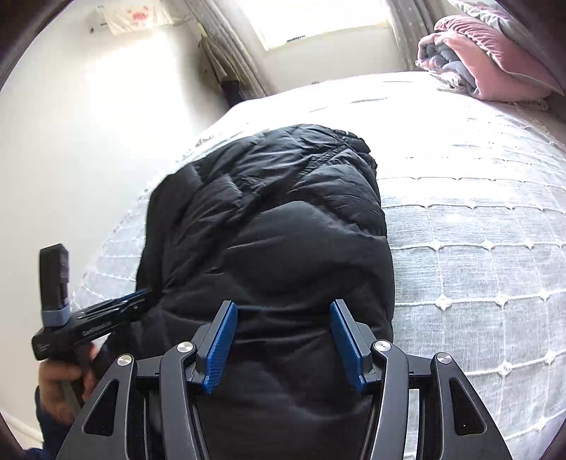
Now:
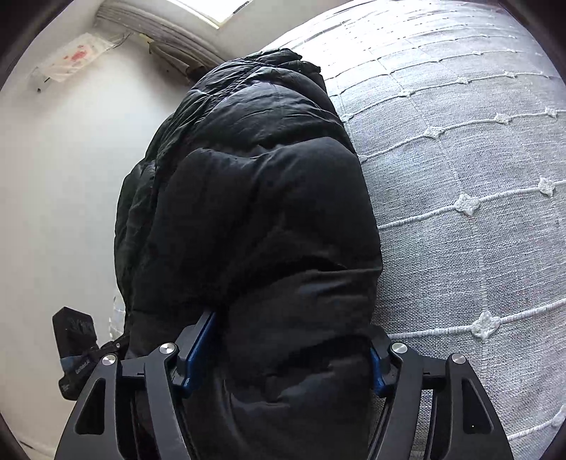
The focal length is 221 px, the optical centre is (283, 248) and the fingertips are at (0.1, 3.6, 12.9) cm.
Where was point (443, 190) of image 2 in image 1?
[430, 290]
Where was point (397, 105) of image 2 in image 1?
[415, 213]
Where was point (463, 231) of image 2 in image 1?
[437, 319]
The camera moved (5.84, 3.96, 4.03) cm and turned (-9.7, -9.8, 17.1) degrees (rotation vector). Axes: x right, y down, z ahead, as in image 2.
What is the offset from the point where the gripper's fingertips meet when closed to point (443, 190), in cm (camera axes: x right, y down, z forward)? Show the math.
Match in image 1: (430, 290)
Lens distortion: too large to triangulate
Estimated depth ≈ 12.9 cm
Right of the camera ≈ 12.0 cm
Down from the camera ≈ -4.3 cm
Offset = (right, down, depth) - fingertips = (12.0, -4.3, 12.9) - (0.1, 3.6, 12.9) = (11.9, -7.9, 0.0) cm
Would the fingertips close on that exact spot? no
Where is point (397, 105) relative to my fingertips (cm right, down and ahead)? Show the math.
Match in image 1: (415, 213)
Lens distortion: too large to triangulate
Estimated depth ≈ 18.2 cm
Right of the camera ≈ 12.6 cm
Down from the camera ≈ -15.8 cm
Offset = (right, down, depth) - fingertips = (12.6, -15.8, 18.2) - (0.1, 3.6, 12.9) = (12.5, -19.4, 5.3) cm
Would the fingertips close on that exact spot? no
